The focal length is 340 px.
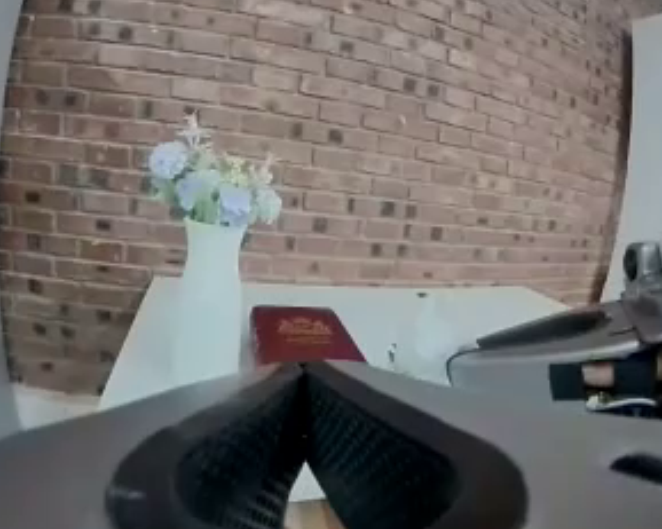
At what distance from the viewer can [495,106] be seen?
98.8 centimetres

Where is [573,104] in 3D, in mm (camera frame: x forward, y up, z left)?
(1111, 572, -957)

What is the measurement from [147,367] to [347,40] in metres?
0.86

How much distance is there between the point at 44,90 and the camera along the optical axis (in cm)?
58.1

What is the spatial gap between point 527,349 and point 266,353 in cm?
39.9

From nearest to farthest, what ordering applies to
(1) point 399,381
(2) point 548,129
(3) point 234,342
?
(1) point 399,381 < (3) point 234,342 < (2) point 548,129

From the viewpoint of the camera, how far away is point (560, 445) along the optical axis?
0.06 metres

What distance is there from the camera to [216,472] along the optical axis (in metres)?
0.07

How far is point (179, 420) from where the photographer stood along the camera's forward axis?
3.02 inches

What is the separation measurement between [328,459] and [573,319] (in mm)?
182

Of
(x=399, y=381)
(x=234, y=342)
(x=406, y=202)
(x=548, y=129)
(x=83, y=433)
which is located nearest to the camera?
(x=83, y=433)

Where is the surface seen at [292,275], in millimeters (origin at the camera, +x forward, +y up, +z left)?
(932, -32, 103)

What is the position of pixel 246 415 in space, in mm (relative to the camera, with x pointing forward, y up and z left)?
(84, -38, 20)

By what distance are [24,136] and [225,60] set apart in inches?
20.89

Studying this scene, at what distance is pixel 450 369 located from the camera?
0.652ft

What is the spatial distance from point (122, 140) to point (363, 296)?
0.73 meters

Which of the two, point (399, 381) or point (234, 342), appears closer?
point (399, 381)

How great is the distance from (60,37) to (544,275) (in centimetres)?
174.2

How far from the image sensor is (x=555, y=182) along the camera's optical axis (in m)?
1.17

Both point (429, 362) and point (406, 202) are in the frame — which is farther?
point (406, 202)

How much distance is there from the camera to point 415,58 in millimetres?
853

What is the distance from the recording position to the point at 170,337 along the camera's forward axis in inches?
22.29

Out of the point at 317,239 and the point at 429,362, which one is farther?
the point at 317,239
